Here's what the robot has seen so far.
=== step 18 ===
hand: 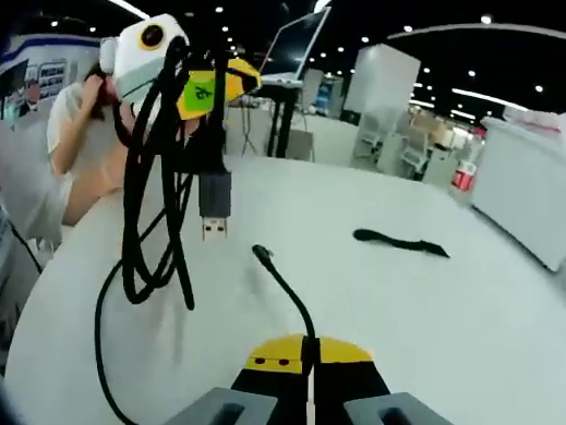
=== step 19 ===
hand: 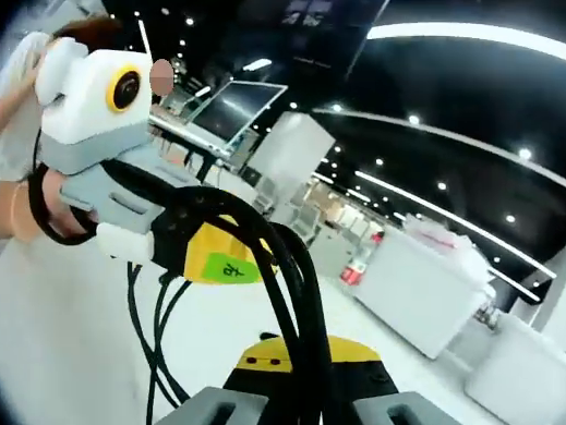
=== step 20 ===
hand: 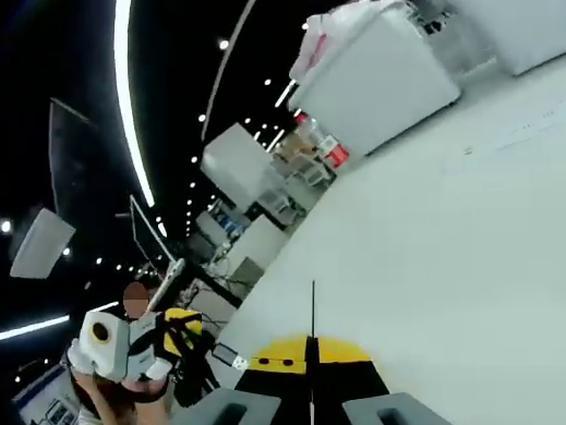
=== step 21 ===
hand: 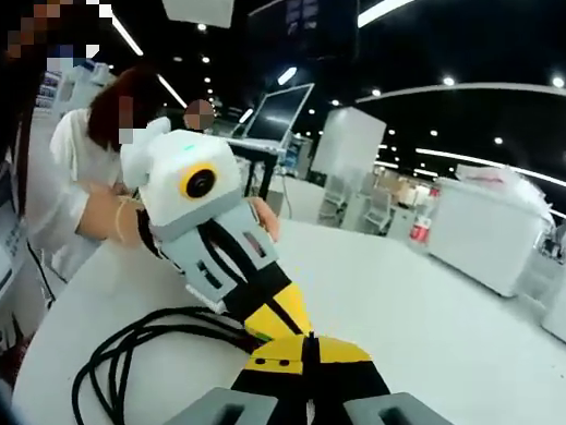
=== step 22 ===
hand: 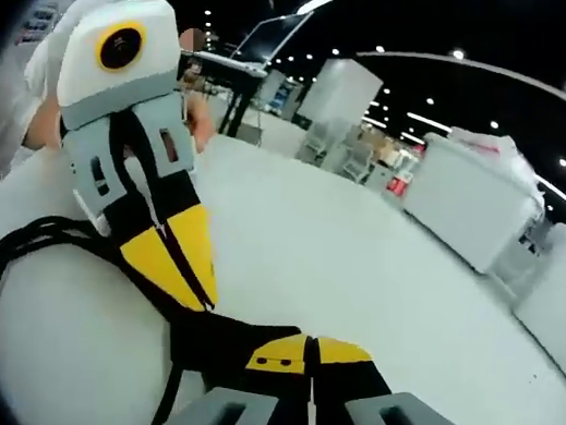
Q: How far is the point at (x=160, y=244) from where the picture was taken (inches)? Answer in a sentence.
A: Seen from the camera, the point at (x=160, y=244) lies at a depth of 3.8 inches.
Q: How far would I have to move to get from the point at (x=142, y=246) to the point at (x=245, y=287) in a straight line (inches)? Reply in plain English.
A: Straight-line distance, the point at (x=142, y=246) to the point at (x=245, y=287): 2.9 inches.
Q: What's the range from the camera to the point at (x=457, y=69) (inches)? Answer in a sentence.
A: Measured from the camera, the point at (x=457, y=69) is 85.1 inches away.
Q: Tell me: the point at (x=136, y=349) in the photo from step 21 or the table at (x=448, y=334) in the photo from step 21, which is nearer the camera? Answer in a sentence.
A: Depth-wise, of the point at (x=136, y=349) in the photo from step 21 and the table at (x=448, y=334) in the photo from step 21, the nearer is the point at (x=136, y=349) in the photo from step 21.
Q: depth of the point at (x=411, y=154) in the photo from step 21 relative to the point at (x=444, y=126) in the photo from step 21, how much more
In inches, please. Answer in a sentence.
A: The distance from the camera to the point at (x=411, y=154) in the photo from step 21 minus the distance to the point at (x=444, y=126) in the photo from step 21 comes out to 50.1 inches.
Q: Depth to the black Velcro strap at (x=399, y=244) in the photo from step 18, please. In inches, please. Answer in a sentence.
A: In camera coordinates, the black Velcro strap at (x=399, y=244) in the photo from step 18 has a depth of 10.3 inches.
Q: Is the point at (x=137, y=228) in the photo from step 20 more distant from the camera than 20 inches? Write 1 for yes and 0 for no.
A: 1
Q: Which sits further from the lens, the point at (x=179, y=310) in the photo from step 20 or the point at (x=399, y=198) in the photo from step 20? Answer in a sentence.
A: Between the point at (x=399, y=198) in the photo from step 20 and the point at (x=179, y=310) in the photo from step 20, the more distant from the lens is the point at (x=399, y=198) in the photo from step 20.
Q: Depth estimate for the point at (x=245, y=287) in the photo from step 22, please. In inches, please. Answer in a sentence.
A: The scene depth at the point at (x=245, y=287) in the photo from step 22 is 5.6 inches.
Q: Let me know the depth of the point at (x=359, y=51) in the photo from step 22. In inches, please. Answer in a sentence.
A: In camera coordinates, the point at (x=359, y=51) in the photo from step 22 has a depth of 136.4 inches.
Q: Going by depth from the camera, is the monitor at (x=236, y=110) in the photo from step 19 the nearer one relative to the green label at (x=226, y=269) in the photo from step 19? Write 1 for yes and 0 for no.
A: 0
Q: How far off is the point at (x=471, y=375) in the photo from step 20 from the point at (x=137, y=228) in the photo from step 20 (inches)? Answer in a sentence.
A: In the real scene, the point at (x=137, y=228) in the photo from step 20 and the point at (x=471, y=375) in the photo from step 20 are separated by 34.0 inches, point to point.
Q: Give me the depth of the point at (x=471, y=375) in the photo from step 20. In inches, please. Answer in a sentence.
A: The range from the camera to the point at (x=471, y=375) in the photo from step 20 is 2.6 inches.
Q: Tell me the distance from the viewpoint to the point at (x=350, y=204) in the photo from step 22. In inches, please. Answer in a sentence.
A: The distance between the lens and the point at (x=350, y=204) in the photo from step 22 is 17.0 inches.
